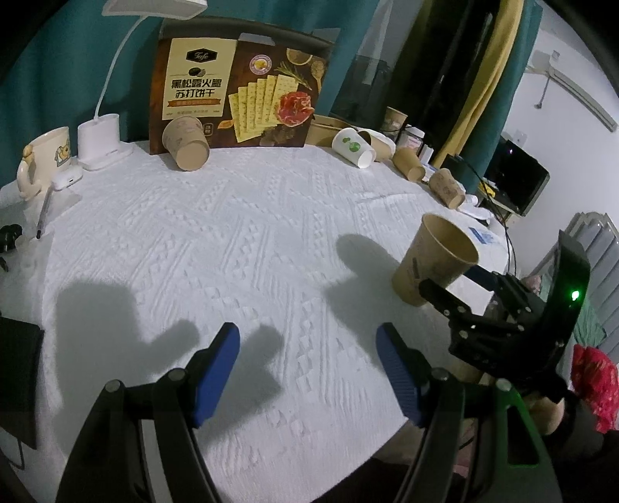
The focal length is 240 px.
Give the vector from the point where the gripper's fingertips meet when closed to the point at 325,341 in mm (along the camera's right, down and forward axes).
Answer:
(16, 29, 60)

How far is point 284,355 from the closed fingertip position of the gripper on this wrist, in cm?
5.7

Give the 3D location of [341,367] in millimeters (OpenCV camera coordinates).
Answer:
(28, 83, 177)

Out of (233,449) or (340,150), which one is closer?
(233,449)

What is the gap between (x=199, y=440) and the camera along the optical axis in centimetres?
11.0

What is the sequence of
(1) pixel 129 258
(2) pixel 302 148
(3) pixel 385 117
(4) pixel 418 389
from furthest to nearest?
(3) pixel 385 117, (2) pixel 302 148, (1) pixel 129 258, (4) pixel 418 389

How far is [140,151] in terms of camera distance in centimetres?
32.6

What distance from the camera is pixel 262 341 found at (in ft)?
0.57

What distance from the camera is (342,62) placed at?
16.96 inches

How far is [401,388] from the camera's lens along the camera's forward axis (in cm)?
7.7

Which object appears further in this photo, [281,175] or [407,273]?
[281,175]

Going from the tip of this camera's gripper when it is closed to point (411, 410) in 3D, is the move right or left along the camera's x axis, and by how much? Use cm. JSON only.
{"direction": "right", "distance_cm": 3.7}

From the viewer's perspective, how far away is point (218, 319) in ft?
0.58

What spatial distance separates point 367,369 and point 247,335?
10.3 centimetres

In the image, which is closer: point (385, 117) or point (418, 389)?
point (418, 389)

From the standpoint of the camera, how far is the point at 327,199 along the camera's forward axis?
1.158 ft

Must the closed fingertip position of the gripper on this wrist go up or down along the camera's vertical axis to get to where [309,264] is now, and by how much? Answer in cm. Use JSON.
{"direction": "up", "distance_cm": 3.5}

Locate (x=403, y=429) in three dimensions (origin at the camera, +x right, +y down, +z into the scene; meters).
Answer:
(0.081, 0.138, 0.151)

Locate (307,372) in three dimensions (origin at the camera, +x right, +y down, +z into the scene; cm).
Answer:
(0.1, 8.2, 16.7)

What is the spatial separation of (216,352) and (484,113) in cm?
136.0

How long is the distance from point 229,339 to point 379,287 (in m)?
0.19

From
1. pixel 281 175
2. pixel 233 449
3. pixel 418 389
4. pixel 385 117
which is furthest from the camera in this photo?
pixel 385 117

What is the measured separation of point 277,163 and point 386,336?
37.9 centimetres

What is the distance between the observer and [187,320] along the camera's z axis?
16.7 cm

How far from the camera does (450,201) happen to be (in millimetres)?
477

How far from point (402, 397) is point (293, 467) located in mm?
102

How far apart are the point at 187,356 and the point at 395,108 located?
1.42 metres
